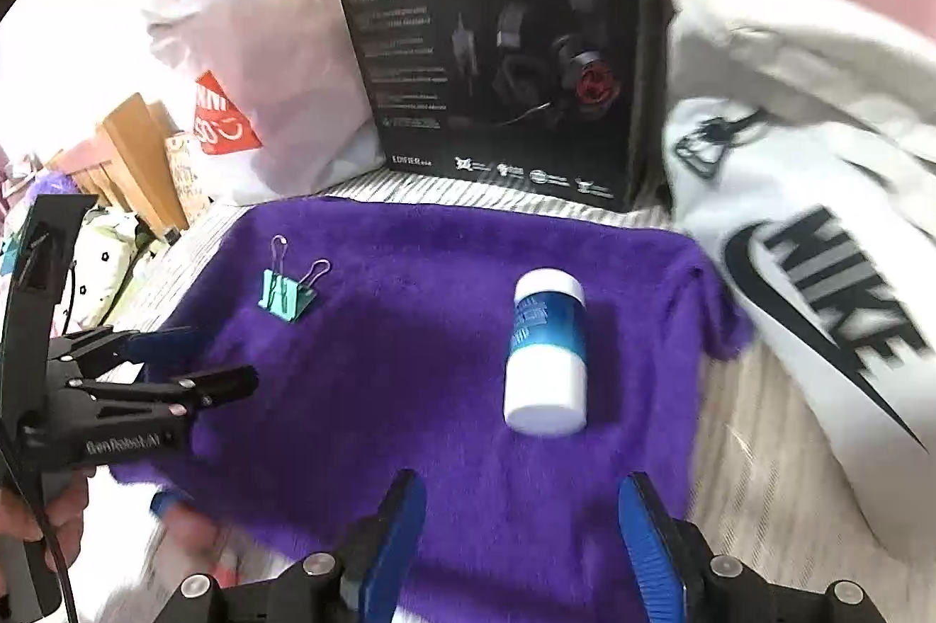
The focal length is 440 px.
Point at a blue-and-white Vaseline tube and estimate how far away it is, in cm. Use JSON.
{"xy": [548, 352], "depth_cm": 19.1}
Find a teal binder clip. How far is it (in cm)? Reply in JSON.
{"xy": [288, 296], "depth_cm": 25.4}
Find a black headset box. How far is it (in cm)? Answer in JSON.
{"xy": [500, 52], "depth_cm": 21.9}
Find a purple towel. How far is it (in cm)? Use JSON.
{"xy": [408, 384], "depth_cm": 22.7}
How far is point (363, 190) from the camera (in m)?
0.34
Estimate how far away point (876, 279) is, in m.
0.13
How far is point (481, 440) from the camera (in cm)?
20.8
